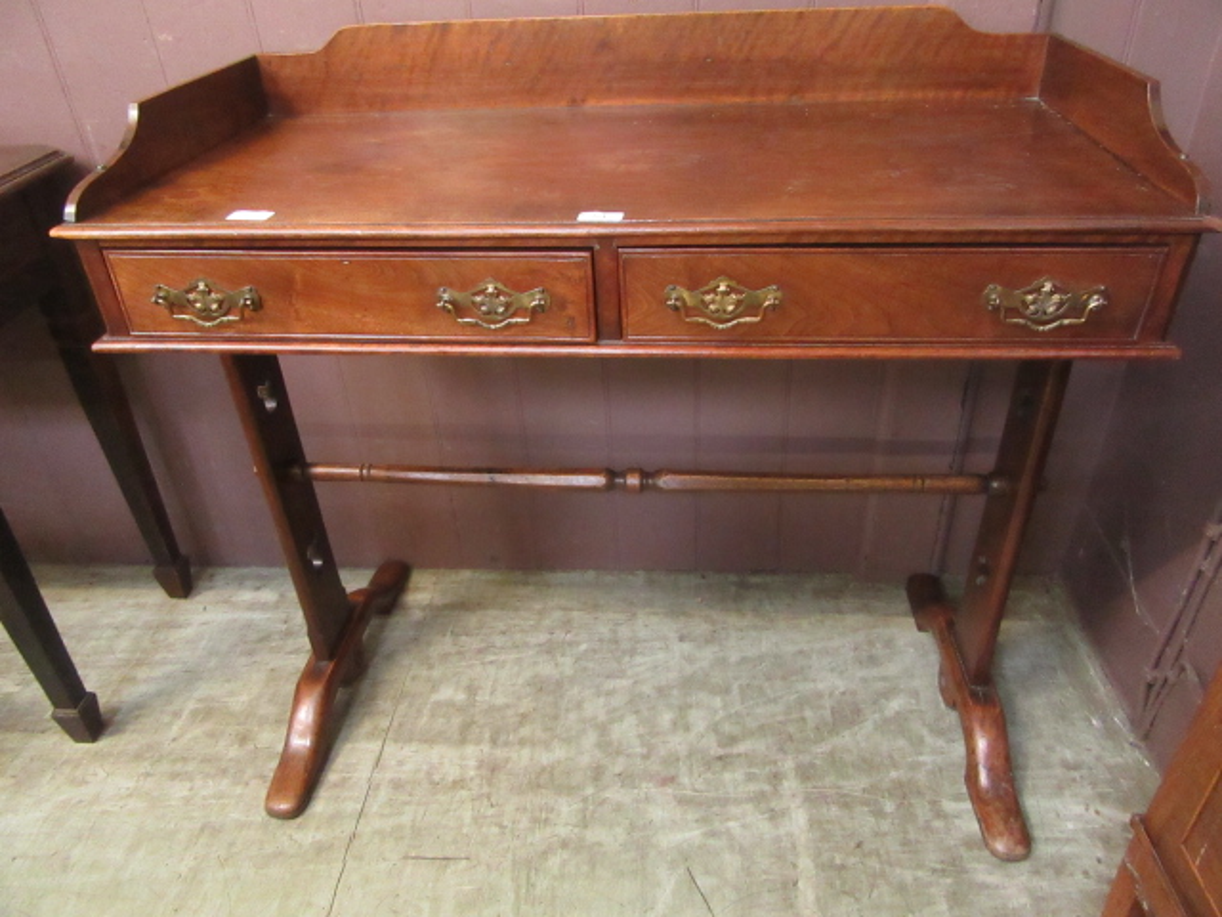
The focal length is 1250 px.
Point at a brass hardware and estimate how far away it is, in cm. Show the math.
Position in the image: (1045, 304)
Edge pixels: (986, 304), (1106, 304)
Apparent size = 1106 − 986 = 120 px
Physical size ≈ 9.8 cm
Depth = focal length × physical size ÷ apparent size = 1250 × 9.8 ÷ 120 = 102.1 cm
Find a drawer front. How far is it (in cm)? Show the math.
Position in the image: (888, 293)
Edge pixels: (625, 297), (1152, 293)
Apparent size = √((1152 − 625)² + (297 − 293)²) = 527 px
Physical size ≈ 43.3 cm
Depth = focal length × physical size ÷ apparent size = 1250 × 43.3 ÷ 527 = 102.7 cm
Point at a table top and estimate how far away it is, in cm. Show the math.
Position in the image: (655, 169)
Edge pixels: (98, 222), (1190, 207)
Apparent size = √((1190 − 98)² + (222 − 207)²) = 1092 px
Physical size ≈ 97.6 cm
Depth = focal length × physical size ÷ apparent size = 1250 × 97.6 ÷ 1092 = 111.7 cm
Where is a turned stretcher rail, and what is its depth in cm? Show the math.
Position in the image: (659, 480)
Edge pixels: (287, 474), (1003, 486)
Apparent size = √((1003 − 287)² + (486 − 474)²) = 716 px
Physical size ≈ 82.7 cm
Depth = focal length × physical size ÷ apparent size = 1250 × 82.7 ÷ 716 = 144.4 cm
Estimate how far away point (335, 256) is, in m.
1.055
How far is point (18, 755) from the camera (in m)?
1.514
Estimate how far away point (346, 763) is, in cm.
147.7
